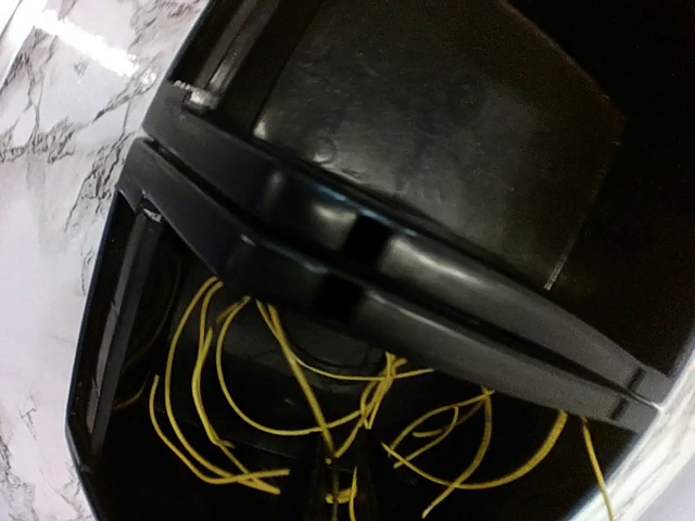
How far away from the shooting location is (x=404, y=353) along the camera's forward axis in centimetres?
6.0

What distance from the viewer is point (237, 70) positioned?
0.248 ft

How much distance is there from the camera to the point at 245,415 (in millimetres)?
146

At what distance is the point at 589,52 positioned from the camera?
11.3 centimetres

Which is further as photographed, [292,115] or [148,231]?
[292,115]

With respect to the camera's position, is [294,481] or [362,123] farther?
[362,123]

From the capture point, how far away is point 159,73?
0.109 m

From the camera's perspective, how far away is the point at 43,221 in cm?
11.5

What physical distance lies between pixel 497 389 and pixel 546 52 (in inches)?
5.37

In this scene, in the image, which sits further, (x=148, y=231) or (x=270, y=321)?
(x=270, y=321)

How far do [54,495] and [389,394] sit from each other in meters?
0.217

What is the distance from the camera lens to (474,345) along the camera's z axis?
0.062 meters

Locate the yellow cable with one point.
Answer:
(267, 430)

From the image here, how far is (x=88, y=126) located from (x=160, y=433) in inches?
4.78

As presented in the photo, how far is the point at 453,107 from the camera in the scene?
4.94 inches

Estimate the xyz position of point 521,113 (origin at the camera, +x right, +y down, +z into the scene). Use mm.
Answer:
(73, -57, 129)

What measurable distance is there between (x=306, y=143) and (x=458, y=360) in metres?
0.088

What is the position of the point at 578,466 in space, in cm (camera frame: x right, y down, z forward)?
(8.5, 7.4, 10.0)
